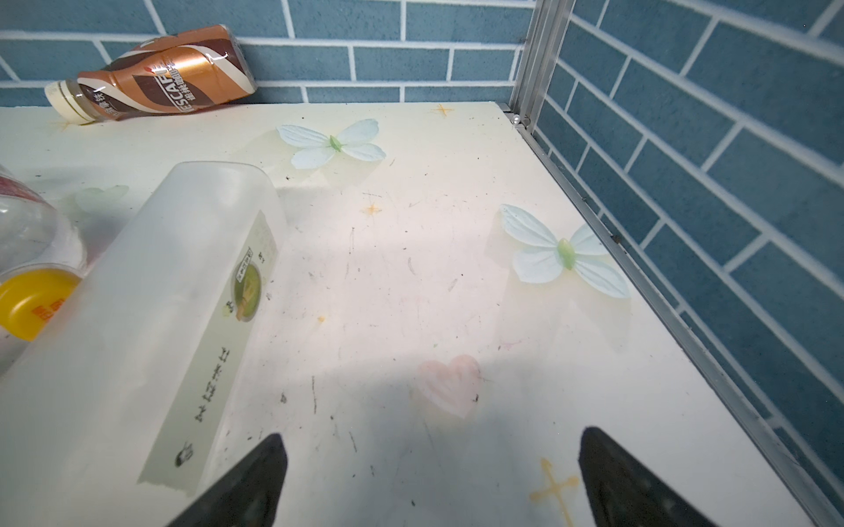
does the tool need to go right to center on the brown bottle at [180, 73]
1: Yes 2: No
Answer: 2
Would the gripper still be short of the brown bottle after advancing 0.1 metres in the direction it points?
1: No 2: Yes
Answer: 2
